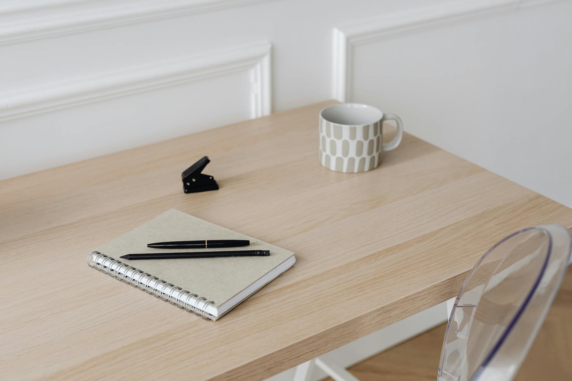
what is distance of the spiral notebook to the camera
(in mm) Tell me briefly.
Answer: 881 millimeters.
Any idea how far the ceramic mug seen at x=354, y=137 is from the spiral notebook seen at x=190, y=274 (mm)? Tell me briefly.
Answer: Best guess: 316 millimeters.
What is the depth value of the mug rim (mm)? Tell me briefly.
Answer: Roughly 1160 millimeters from the viewpoint.
Kindly provide the distance between the mug rim seen at x=350, y=105 and the metal spiral binding seen at x=146, y=283. (in mm) Tell me briefly.
Answer: It's about 434 millimeters.
Tell me the distance from the viewpoint to the metal spiral binding. (in mm) Tell me briefly.
Answer: Somewhere near 870 millimeters.
the depth at the ceramic mug (mm)? Tell me briefly.
Answer: 1076 millimeters from the camera.
I need to know which is nearer the camera, the spot at pixel x=324, y=88 or the spot at pixel x=114, y=49. Tell me briefly.
Answer: The spot at pixel x=114, y=49 is nearer.
